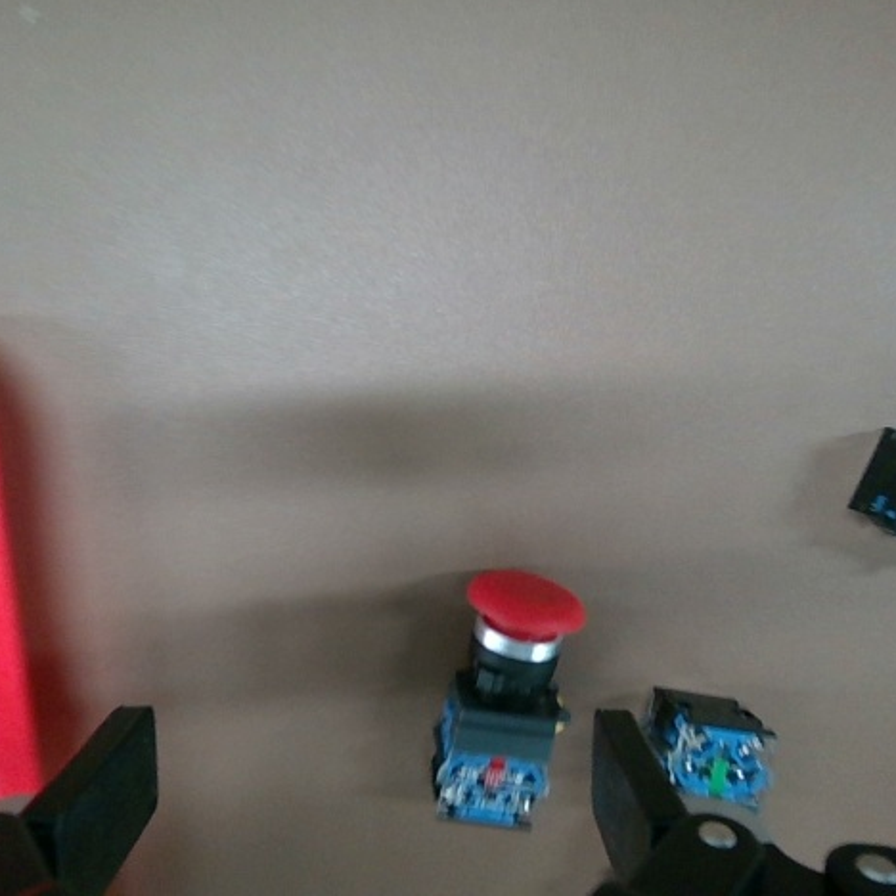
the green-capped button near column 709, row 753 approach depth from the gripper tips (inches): 3.0
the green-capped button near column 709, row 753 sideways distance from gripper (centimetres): right 10.5
